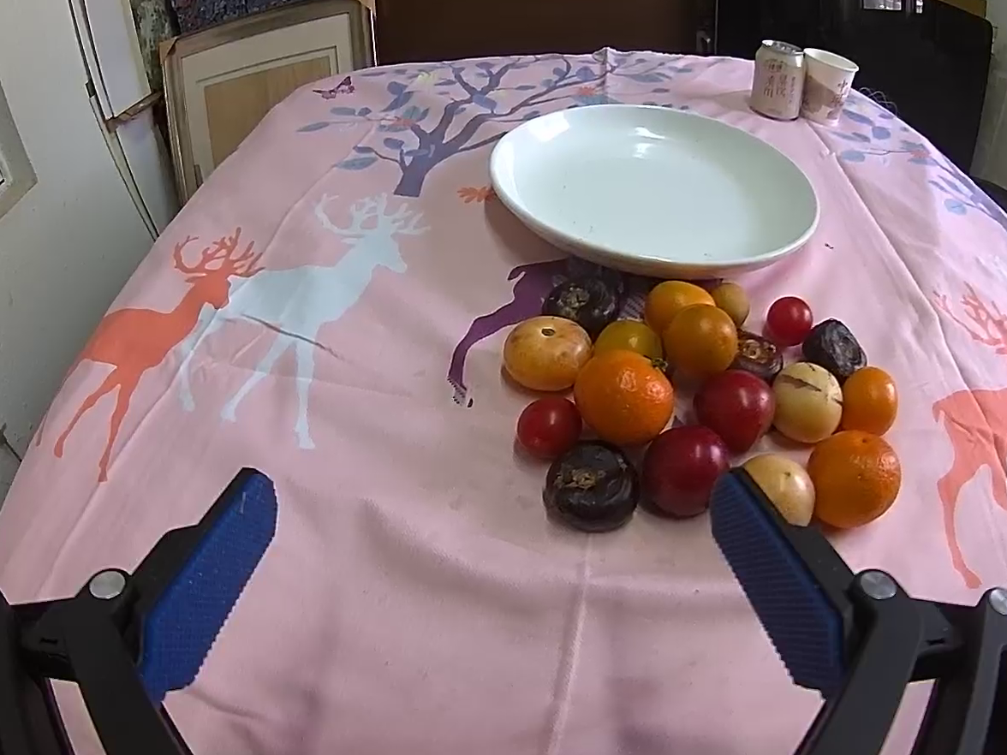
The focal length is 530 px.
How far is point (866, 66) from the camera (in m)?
1.01
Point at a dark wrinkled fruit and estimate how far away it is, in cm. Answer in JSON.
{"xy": [592, 483], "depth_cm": 21.0}
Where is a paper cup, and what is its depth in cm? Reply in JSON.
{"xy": [830, 74], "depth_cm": 47.3}
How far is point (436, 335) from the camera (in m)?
0.31
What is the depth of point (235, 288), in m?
0.35
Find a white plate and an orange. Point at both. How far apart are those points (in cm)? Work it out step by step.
White plate: at (634, 189), depth ≈ 40.2 cm
Orange: at (625, 398), depth ≈ 21.5 cm
Offset across the image ≈ 15.2 cm
Depth offset = 40.2 - 21.5 = 18.7 cm
Distance = sqrt(offset across the image^2 + depth offset^2) = sqrt(15.2^2 + 18.7^2) = 24.1 cm
